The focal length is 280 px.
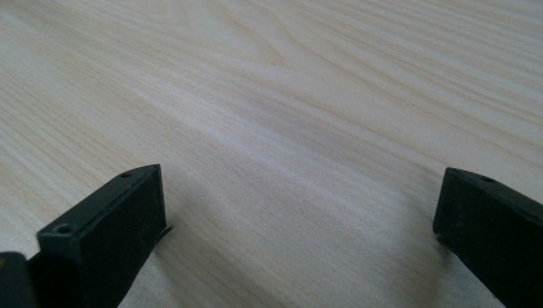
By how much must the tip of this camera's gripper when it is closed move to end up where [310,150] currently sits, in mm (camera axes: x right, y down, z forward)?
(7, -8, -4)

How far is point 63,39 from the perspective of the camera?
0.138 m

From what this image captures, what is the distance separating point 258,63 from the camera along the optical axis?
0.426ft

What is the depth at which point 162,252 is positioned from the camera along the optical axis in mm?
92

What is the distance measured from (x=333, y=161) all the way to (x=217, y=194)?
45 millimetres

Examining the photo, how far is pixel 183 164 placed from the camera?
0.106 meters

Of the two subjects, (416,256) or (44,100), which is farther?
(44,100)

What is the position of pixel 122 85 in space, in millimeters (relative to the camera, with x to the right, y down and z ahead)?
(-67, -31, 124)

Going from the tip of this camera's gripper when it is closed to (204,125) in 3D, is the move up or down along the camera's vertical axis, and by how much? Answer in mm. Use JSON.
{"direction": "up", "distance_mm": 18}

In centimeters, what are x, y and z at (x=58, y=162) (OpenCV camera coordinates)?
(-8.2, 0.3, 10.7)

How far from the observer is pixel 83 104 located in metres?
0.119

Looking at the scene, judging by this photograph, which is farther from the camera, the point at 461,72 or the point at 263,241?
the point at 461,72

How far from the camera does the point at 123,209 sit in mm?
63

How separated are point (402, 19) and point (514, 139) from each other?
0.077 meters

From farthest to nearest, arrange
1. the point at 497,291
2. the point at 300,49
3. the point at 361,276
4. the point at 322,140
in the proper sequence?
1. the point at 300,49
2. the point at 322,140
3. the point at 361,276
4. the point at 497,291

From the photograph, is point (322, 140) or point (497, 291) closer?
point (497, 291)

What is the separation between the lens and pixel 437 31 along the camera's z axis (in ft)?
0.458

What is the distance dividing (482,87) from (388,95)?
43mm

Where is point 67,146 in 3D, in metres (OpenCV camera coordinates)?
(-0.081, -0.003, 0.110)

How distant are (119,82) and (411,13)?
150mm

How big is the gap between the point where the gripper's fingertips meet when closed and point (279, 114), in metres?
0.024

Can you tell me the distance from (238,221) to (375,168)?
0.054 m

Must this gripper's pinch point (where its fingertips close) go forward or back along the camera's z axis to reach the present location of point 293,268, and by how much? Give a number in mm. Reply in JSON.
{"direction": "back", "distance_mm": 23}

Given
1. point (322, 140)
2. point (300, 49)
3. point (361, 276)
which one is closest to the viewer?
point (361, 276)

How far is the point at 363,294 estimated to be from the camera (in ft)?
0.281

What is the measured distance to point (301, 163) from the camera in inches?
4.18

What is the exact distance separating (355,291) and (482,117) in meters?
0.090
